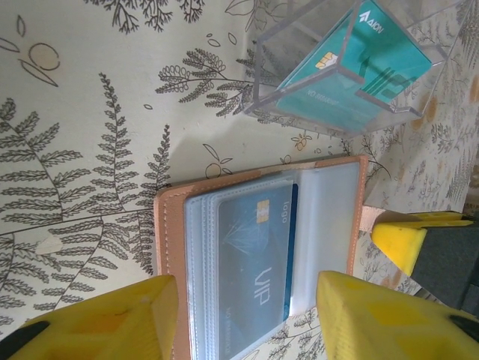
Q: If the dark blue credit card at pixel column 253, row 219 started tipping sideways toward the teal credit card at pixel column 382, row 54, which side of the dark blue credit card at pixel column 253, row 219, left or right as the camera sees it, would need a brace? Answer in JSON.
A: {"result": "right"}
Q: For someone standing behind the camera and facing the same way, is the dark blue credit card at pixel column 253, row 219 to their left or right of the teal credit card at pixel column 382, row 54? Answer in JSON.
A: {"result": "left"}
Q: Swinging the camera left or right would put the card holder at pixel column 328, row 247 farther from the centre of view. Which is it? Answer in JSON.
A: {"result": "left"}
